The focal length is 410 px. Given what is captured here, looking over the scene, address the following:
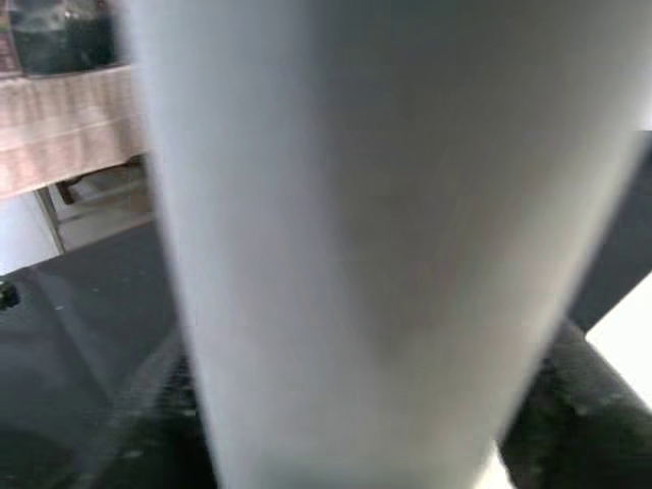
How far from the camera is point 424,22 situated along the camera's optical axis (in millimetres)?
37

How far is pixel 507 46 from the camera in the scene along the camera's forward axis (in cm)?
3.9

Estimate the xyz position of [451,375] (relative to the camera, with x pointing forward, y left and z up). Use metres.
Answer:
(0.058, -0.018, -0.019)

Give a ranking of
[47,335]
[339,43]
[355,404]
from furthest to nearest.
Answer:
[47,335] → [355,404] → [339,43]

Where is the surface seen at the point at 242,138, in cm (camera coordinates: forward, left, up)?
(4.5, 0.9, 1.1)

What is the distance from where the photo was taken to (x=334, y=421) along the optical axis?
0.062 metres

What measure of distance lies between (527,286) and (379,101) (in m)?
0.032

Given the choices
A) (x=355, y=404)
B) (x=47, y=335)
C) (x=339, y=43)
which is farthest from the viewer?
(x=47, y=335)

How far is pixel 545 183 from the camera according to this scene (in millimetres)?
47

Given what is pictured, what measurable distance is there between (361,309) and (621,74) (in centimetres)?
3.8

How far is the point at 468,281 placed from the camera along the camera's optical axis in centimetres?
5.1

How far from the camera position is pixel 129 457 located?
5.6cm

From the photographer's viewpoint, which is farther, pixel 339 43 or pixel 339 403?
pixel 339 403

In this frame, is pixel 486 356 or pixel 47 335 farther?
pixel 47 335

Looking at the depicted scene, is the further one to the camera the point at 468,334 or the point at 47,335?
the point at 47,335

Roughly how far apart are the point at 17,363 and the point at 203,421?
245 mm

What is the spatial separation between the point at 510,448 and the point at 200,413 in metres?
0.052

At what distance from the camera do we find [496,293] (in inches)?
2.08

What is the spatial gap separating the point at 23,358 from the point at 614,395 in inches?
11.60

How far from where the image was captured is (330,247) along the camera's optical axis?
48 millimetres

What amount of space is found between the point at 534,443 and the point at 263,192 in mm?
59

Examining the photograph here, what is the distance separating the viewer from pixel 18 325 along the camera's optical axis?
0.263 metres

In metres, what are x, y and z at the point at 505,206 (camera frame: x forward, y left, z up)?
(0.047, -0.020, 0.004)
